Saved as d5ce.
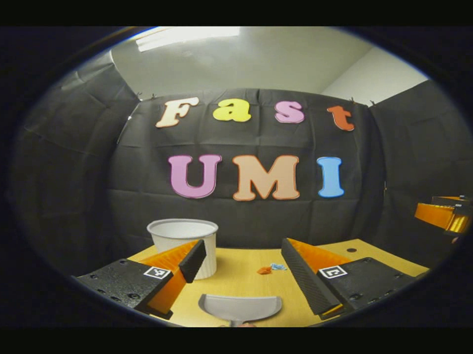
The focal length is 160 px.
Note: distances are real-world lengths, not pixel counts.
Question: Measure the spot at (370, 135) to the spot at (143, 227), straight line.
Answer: 147.3 centimeters

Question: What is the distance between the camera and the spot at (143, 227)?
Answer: 71.5 centimeters

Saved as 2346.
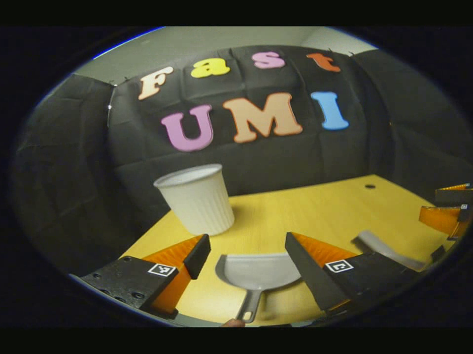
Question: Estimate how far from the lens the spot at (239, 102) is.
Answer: 54.7 centimeters

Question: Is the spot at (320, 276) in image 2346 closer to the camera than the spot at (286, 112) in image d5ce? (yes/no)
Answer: yes

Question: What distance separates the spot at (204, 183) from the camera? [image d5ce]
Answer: 71.3 centimeters

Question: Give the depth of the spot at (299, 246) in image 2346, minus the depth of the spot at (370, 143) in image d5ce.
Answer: -58.0 centimeters

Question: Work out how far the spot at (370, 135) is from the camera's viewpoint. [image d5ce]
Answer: 68.9 centimeters

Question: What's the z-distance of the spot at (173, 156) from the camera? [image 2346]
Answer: 65.3 centimeters

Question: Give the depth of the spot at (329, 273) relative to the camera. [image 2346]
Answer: 5.9 centimeters

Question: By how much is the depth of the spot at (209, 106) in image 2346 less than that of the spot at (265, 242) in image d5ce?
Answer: 11.5 centimeters

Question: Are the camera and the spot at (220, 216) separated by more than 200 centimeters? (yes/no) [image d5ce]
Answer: no

